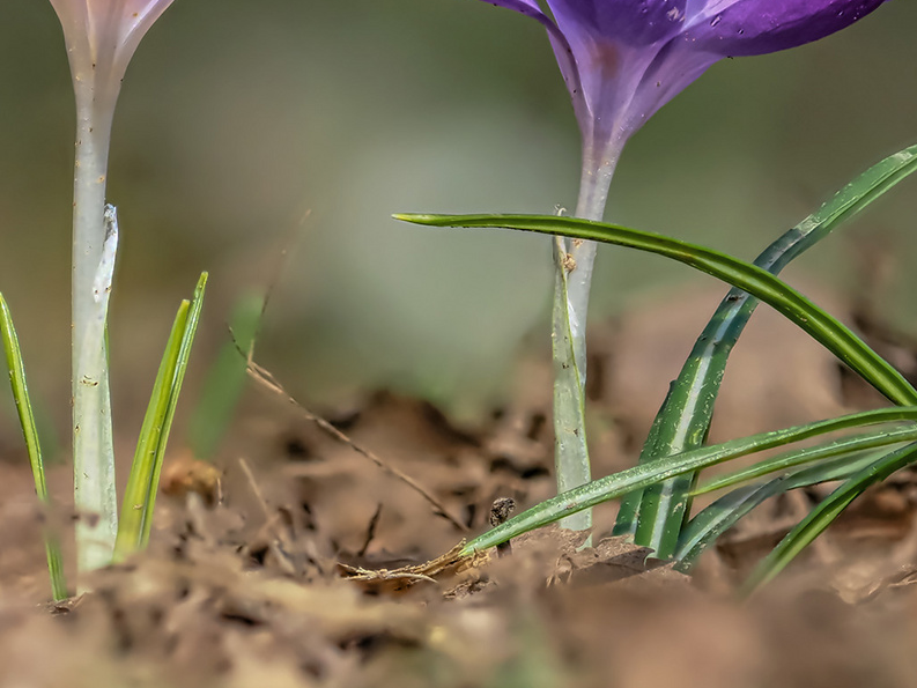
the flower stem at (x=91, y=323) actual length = 0.054 m
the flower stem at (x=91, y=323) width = 0.004 m
